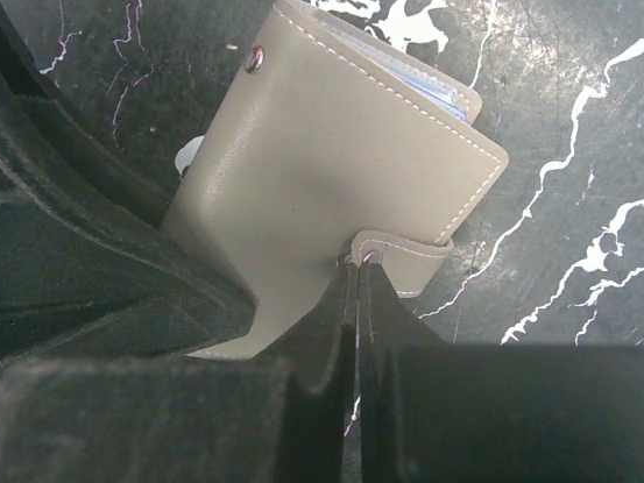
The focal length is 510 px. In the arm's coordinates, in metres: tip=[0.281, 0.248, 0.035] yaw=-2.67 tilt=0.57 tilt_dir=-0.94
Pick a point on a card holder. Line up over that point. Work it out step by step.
Card holder: at (345, 156)
Where the gripper would land: (366, 241)
Offset right in the image ≈ -0.003 m
Offset up in the image ≈ 0.035 m
Image right, in the arm's axes = (cos(yaw), sin(yaw)) = (cos(-2.67), sin(-2.67)) = (-0.891, -0.454)
Image up, in the arm's axes = (-sin(yaw), cos(yaw)) = (0.454, -0.891)
Move = offset right × image right + offset up × image up = -0.003 × (-0.891, -0.454) + 0.035 × (0.454, -0.891) = (0.019, -0.030) m
New position = tip + move = (0.281, 0.248) + (0.019, -0.030) = (0.300, 0.218) m
Length of the move = √(0.019² + (-0.030)²) = 0.036 m
Already lined up (within 0.02 m)? 0.036 ≥ 0.02, so no
